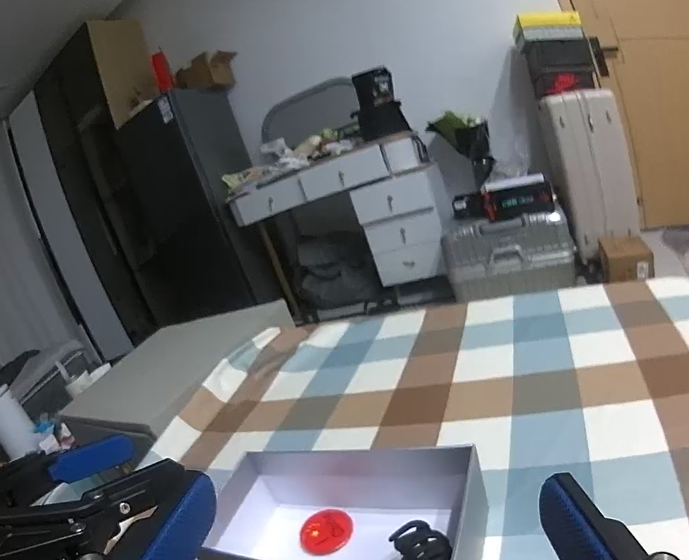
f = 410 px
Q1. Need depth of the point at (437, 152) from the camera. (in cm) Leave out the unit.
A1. 192.5

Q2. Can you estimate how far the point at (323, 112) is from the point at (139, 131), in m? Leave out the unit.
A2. 0.991

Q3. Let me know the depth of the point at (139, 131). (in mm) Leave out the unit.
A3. 1944

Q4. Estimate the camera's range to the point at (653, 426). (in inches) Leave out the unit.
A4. 9.2

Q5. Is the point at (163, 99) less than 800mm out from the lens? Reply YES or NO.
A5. NO

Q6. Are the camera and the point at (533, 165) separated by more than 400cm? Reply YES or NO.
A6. NO

